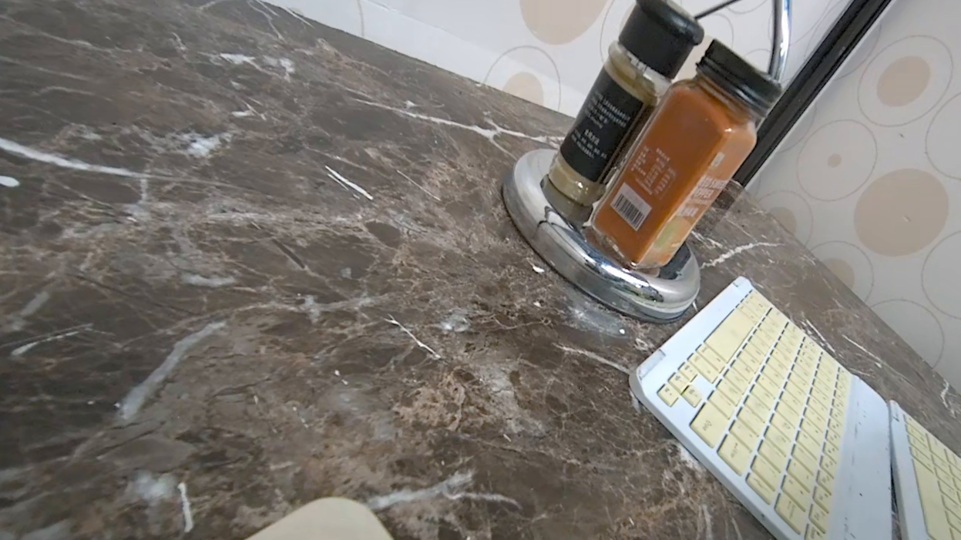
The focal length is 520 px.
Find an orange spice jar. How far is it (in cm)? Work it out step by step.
Position in the image: (691, 148)
Opposite edges: (641, 132), (722, 189)
Span in pixels = √((722 - 641)² + (189 - 132)²) = 99 px
Real span ≈ 5.1 cm
Distance = focal length × real span / span in pixels = 520 × 5.1 / 99 = 26.8 cm
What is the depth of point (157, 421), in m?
0.134
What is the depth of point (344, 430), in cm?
15.9
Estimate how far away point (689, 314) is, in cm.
34.8
